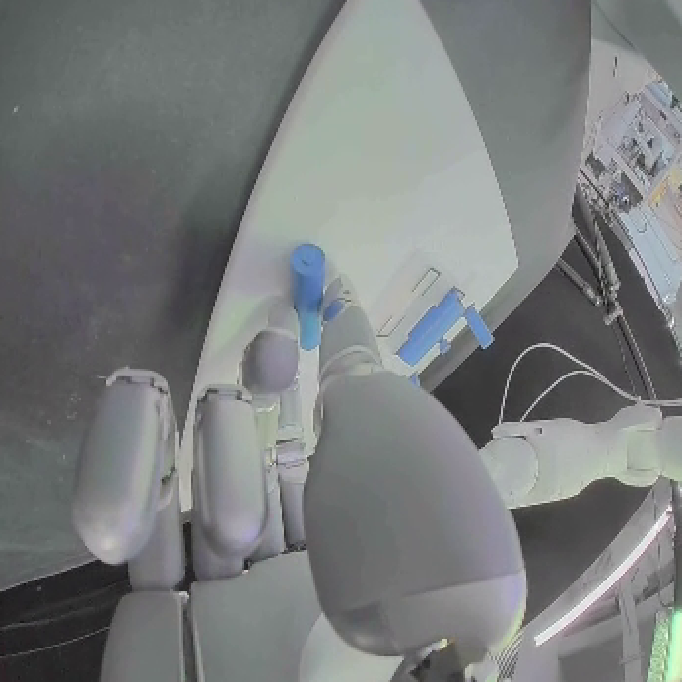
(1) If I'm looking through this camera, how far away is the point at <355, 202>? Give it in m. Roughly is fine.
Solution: About 0.11 m.
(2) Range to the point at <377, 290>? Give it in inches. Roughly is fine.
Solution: About 7 in.
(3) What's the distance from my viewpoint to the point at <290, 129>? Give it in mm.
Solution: About 74 mm.
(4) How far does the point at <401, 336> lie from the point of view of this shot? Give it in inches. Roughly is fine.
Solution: About 8 in.
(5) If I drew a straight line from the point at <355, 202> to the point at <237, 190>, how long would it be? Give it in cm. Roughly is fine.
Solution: About 5 cm.
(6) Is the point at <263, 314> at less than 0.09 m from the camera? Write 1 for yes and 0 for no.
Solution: 0
